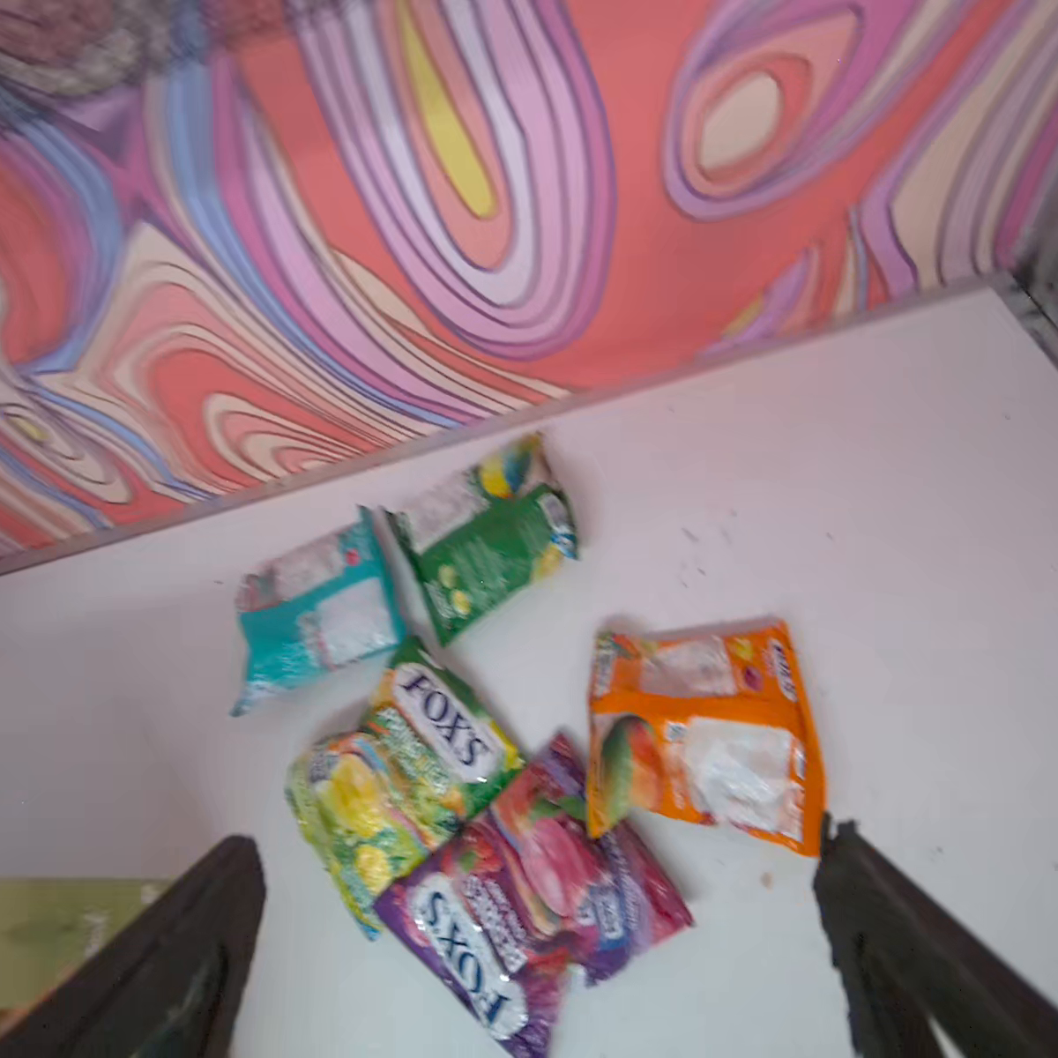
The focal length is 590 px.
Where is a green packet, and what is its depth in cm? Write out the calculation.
Location: (485, 534)
Opposite edges: (417, 577), (564, 494)
Apparent span = sqrt((564 - 417)**2 + (577 - 494)**2) = 169 px
Physical span ~ 13.8 cm
Depth = focal length * physical span / apparent span = 590 * 13.8 / 169 = 48.2 cm
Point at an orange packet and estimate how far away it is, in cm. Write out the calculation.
Location: (702, 733)
Opposite edges: (591, 734), (815, 739)
Apparent span = sqrt((815 - 591)**2 + (739 - 734)**2) = 224 px
Physical span ~ 13.7 cm
Depth = focal length * physical span / apparent span = 590 * 13.7 / 224 = 36.1 cm
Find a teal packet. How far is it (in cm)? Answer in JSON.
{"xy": [314, 604], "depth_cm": 49.7}
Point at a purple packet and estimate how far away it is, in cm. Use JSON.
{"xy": [525, 901], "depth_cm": 34.8}
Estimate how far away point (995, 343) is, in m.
0.496
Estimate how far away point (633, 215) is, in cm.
48.0
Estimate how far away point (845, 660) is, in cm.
40.5
